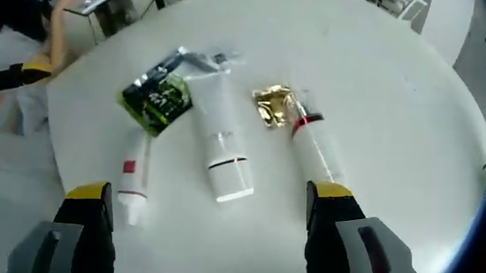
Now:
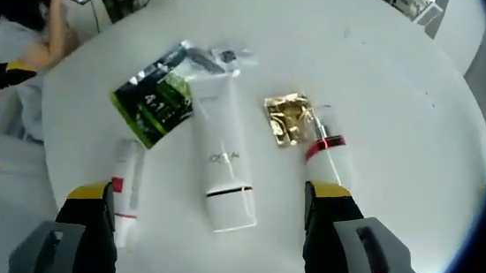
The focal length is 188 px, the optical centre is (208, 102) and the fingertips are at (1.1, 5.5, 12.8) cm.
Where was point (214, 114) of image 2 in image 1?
[210, 104]
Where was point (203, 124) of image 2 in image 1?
[201, 113]
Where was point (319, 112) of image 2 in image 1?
[299, 96]
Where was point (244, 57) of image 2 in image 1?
[234, 58]
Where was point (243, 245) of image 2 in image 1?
[244, 213]
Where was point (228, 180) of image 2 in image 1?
[225, 154]
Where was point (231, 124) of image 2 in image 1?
[225, 110]
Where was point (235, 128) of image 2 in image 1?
[228, 114]
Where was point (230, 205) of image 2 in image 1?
[229, 174]
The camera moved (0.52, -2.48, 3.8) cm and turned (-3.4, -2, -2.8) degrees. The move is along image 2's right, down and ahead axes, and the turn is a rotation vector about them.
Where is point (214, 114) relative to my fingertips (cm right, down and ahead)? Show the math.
In image 1: (210, 104)
Lens distortion: small
Corrected for the turn = (210, 104) rotated by (3.4, 2, 2.8) degrees = (217, 93)
Parallax in y = 93 - 114 = -21 px
Pixels from centre = 93 - 102 = -9 px
Depth = (focal length * move down - pixels from centre * move ahead) / parallax = (188 * (-2.48) - (-9) * 3.8) / (-21) = (-466.24 - (-34.2)) / (-21) = -432.04 / (-21) = 20.6 cm
Right of the camera = (x - centre x) * depth / focal length = (214 - 208) * 20.6 / 188 = 0.7 cm
Down from the camera = (y - centre y) * depth / focal length = (114 - 102) * 20.6 / 188 = 1.3 cm
Offset = (right, down, depth) - fingertips = (0.7, 1.3, 20.6) - (1.1, 5.5, 12.8) = (-0.4, -4.2, 7.8) cm
Between the fingers? no
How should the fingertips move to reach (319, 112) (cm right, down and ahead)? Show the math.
In image 1: (299, 96)
Lens distortion: too large to triangulate
Depth ~ 17.4 cm
Right of the camera ~ 11.8 cm
Down from the camera ~ 1.1 cm
Offset = (right, down, depth) - fingertips = (11.8, 1.1, 17.4) - (1.1, 5.5, 12.8) = (10.7, -4.4, 4.6) cm
Between the fingers? no
